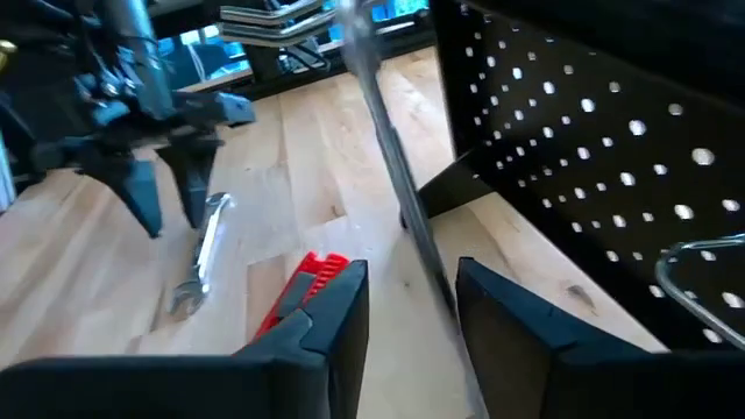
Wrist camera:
Query: Tell me the horizontal and vertical moves to align the end effector with the silver wrench @ [192, 291]. Use mm. Roughly is fine. Say it as you would aloud.
Result: Left by one hundred fifty-three millimetres and down by one hundred three millimetres
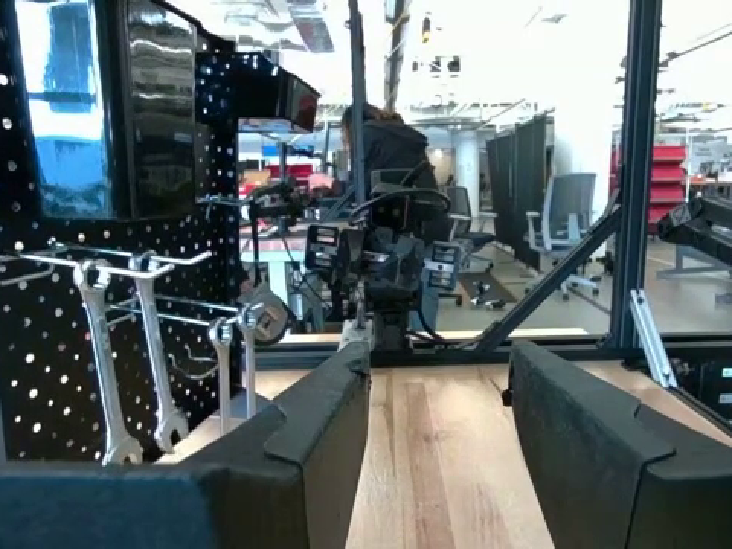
Query: Tell me the horizontal and vertical moves to align the end effector with the silver wrench @ [125, 450]. Use mm. Roughly is fine. Say it as you would aloud.
Result: Left by one hundred eighty-eight millimetres and down by one hundred fifty-six millimetres
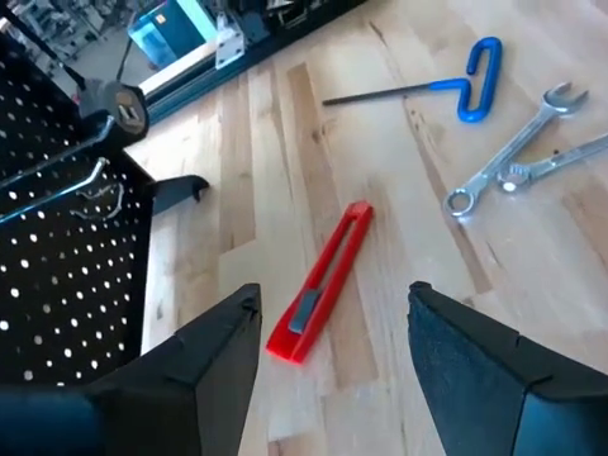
Query: Tell me the horizontal and vertical moves to align the end effector with the wrench @ [559, 105]. Use mm. Roughly is fine. Say it as you would aloud.
Result: Right by one hundred eighty-four millimetres and up by forty millimetres
